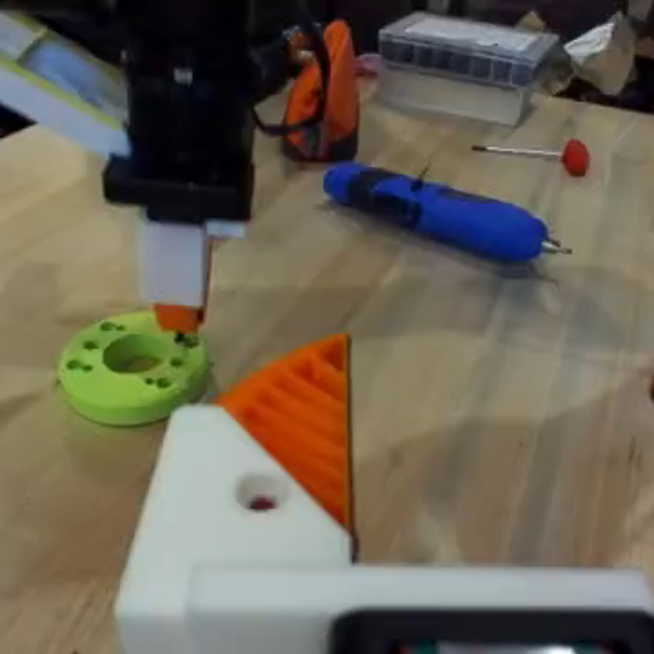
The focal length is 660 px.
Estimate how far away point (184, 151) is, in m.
0.309
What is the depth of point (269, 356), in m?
0.440
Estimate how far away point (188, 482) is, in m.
0.133
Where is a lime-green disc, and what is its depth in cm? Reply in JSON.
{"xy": [131, 373], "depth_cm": 41.9}
